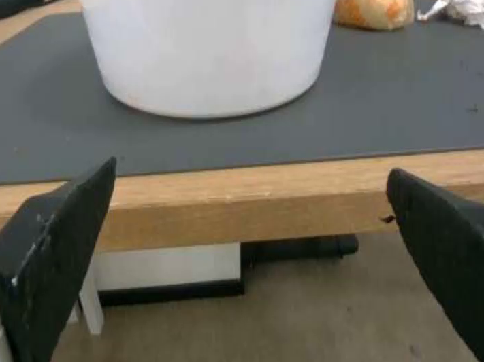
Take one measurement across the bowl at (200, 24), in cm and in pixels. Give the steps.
Real span ≈ 17.6 cm
Edge pixels: (86, 24), (330, 24)
Span in the image = 330 − 86 = 244 px
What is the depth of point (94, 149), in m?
0.214
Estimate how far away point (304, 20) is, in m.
0.217
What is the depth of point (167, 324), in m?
1.066
